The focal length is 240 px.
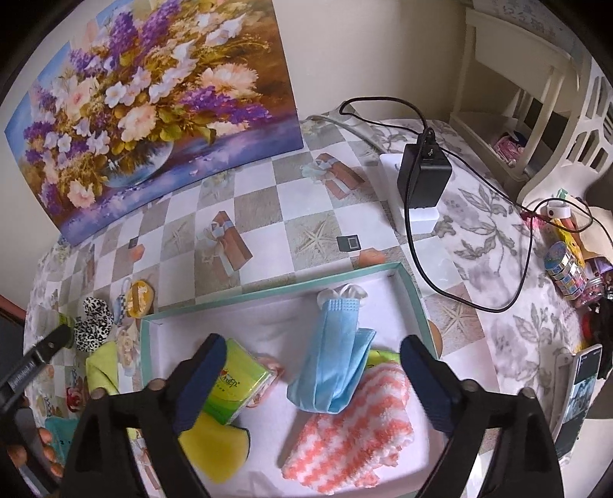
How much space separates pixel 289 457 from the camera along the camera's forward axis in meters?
0.162

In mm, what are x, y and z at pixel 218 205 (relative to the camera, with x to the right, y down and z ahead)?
(-132, -93, 311)

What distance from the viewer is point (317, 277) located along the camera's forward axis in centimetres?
25.2

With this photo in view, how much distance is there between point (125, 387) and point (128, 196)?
1.083 feet

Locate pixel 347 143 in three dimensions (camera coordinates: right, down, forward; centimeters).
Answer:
(5.9, -20.6, 34.0)

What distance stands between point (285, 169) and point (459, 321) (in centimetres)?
30.8

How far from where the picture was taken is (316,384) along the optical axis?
0.152 meters

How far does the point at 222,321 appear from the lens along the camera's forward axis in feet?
0.781

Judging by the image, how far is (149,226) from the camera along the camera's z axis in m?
0.321

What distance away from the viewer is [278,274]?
258 mm

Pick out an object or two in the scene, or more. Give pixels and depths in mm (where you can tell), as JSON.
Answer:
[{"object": "phone", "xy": [578, 394]}, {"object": "yellow sponge", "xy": [215, 456]}, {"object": "teal-rimmed white tray", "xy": [269, 294], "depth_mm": 224}, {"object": "black charger", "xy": [423, 176], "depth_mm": 193}, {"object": "blue face mask", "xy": [333, 367], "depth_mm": 157}, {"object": "green tissue pack", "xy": [233, 379], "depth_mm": 168}]

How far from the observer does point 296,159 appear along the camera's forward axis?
33.7 centimetres

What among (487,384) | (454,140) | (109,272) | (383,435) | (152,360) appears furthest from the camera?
(454,140)

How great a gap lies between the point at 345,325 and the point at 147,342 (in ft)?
0.741

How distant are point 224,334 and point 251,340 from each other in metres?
0.032

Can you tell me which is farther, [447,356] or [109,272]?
[109,272]

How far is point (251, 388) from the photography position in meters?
0.167

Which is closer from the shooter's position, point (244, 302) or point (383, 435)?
point (383, 435)
